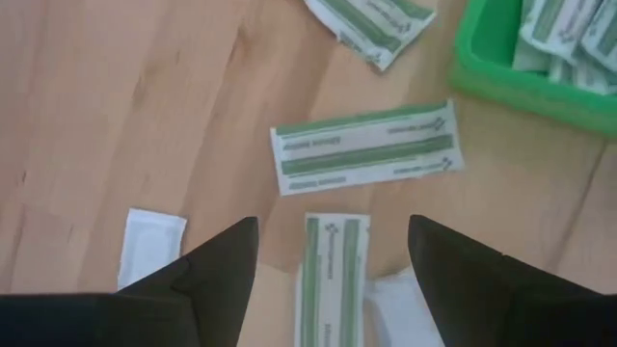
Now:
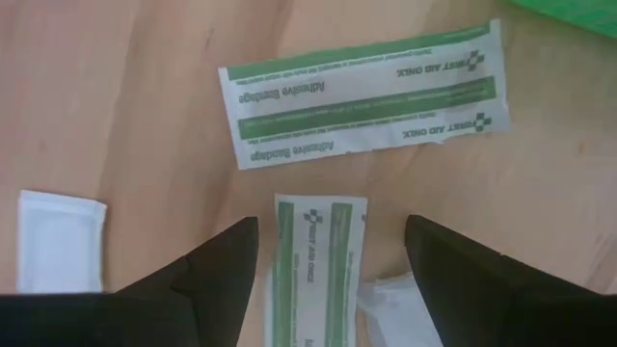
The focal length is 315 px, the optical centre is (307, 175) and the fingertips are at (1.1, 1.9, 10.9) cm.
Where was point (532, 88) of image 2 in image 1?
[479, 141]
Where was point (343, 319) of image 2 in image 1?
[354, 308]
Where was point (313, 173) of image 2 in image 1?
[332, 198]
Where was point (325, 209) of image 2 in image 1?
[340, 223]
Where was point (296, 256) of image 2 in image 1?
[319, 257]
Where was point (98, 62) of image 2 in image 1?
[190, 122]
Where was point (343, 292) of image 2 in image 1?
[354, 286]
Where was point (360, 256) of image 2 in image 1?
[365, 259]
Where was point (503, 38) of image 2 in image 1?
[456, 110]
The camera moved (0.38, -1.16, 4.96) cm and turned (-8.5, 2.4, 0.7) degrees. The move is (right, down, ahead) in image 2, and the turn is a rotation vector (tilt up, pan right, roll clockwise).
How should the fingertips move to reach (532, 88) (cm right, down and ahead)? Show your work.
Match in image 1: (479, 141)
Lens distortion: small
Without the rotation = (479, 141) rotated by (8.5, -2.4, -0.7) degrees = (466, 92)
Parallax in x = 466 - 532 = -66 px
Pixels from centre = 466 - 307 = 159 px
Depth = (focal length * move right - pixels from centre * move ahead) / parallax = (315 * 0.38 - 159 * 4.96) / (-66) = (119.7 - 788.64) / (-66) = -668.94 / (-66) = 10.1 cm
Right of the camera = (x - centre x) * depth / focal length = (532 - 307) * 10.1 / 315 = 7.2 cm
Down from the camera = (y - centre y) * depth / focal length = (88 - 175) * 10.1 / 315 = -2.8 cm
From the fingertips = (right, down, depth) - fingertips = (7.2, -2.8, 10.1) - (1.1, 1.9, 10.9) = (6.1, -4.7, -0.8) cm
Between the fingers? no
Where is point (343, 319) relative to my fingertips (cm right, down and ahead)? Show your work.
Match in image 1: (354, 308)
Lens distortion: small
Without the rotation = (354, 308) rotated by (8.5, -2.4, -0.7) degrees = (340, 255)
Parallax in y = 255 - 319 = -64 px
Pixels from centre = 255 - 175 = 80 px
Depth = (focal length * move down - pixels from centre * move ahead) / parallax = (315 * (-1.16) - 80 * 4.96) / (-64) = (-365.4 - 396.8) / (-64) = -762.2 / (-64) = 11.9 cm
Right of the camera = (x - centre x) * depth / focal length = (343 - 307) * 11.9 / 315 = 1.4 cm
Down from the camera = (y - centre y) * depth / focal length = (319 - 175) * 11.9 / 315 = 5.4 cm
From the fingertips = (right, down, depth) - fingertips = (1.4, 5.4, 11.9) - (1.1, 1.9, 10.9) = (0.3, 3.5, 1.0) cm
Between the fingers? no
